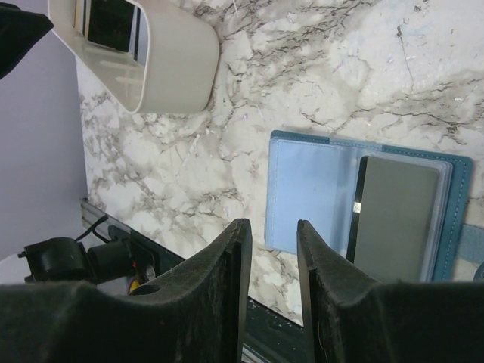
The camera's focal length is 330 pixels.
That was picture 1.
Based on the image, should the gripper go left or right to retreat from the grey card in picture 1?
left
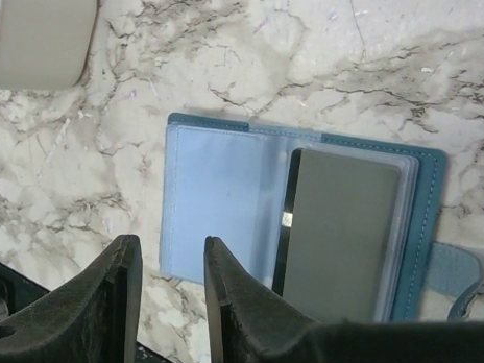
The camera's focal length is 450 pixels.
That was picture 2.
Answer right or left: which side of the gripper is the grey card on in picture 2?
right
